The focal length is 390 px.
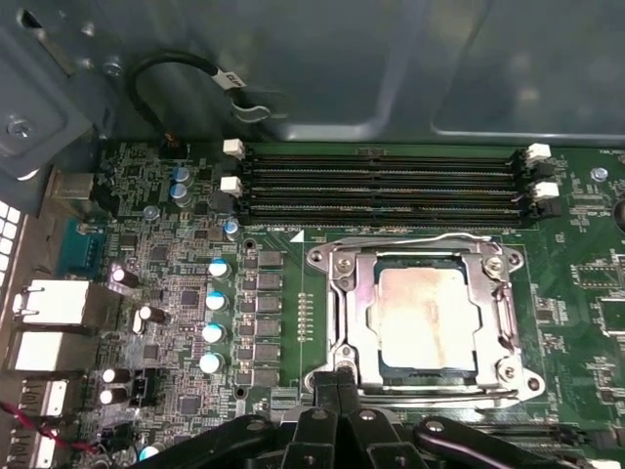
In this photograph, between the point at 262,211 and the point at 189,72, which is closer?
the point at 189,72

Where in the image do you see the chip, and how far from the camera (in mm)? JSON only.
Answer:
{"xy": [427, 311], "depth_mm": 168}

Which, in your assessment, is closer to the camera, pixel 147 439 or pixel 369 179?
pixel 147 439

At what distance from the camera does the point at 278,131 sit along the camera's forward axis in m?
0.201

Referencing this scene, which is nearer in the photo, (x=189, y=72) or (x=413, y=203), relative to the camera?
(x=189, y=72)

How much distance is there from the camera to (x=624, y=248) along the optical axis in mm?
187

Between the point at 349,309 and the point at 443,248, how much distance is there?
0.055 meters

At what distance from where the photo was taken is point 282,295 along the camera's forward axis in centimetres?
17.8

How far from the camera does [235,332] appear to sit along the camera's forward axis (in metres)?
0.172

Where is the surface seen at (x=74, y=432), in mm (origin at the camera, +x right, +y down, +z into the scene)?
(-96, 79, 156)

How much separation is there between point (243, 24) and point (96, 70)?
61 mm

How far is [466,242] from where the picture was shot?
183mm

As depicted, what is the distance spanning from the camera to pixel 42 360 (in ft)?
0.465

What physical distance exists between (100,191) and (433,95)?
15.6cm

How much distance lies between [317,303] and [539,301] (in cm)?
10.3

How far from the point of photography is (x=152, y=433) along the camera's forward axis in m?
0.160

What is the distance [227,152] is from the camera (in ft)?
0.600

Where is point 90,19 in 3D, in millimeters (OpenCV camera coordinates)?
(-76, -76, 132)
